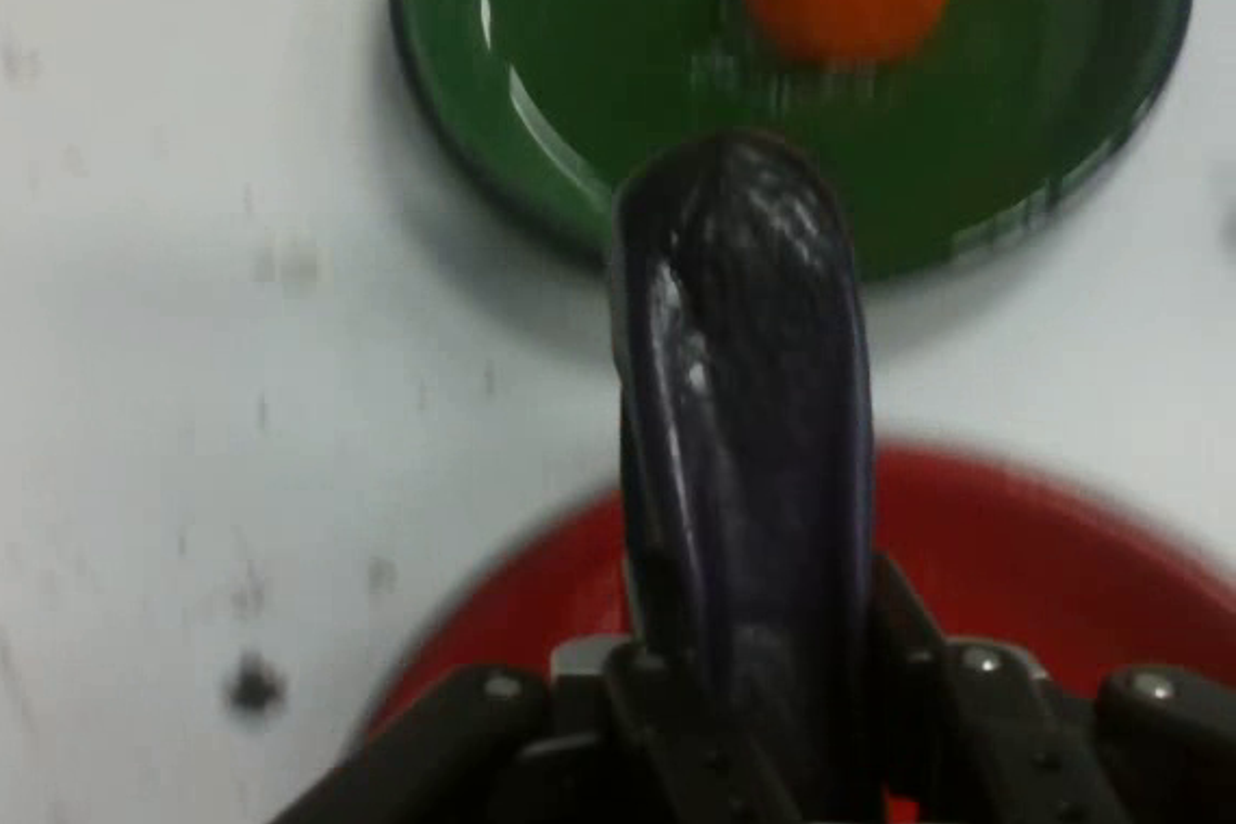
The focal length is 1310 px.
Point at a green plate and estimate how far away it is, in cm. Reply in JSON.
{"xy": [577, 37], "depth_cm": 39.3}
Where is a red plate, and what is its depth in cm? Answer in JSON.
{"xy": [1011, 558], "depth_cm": 30.5}
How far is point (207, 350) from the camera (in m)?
0.373
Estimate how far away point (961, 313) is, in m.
0.356
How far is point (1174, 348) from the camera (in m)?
0.348
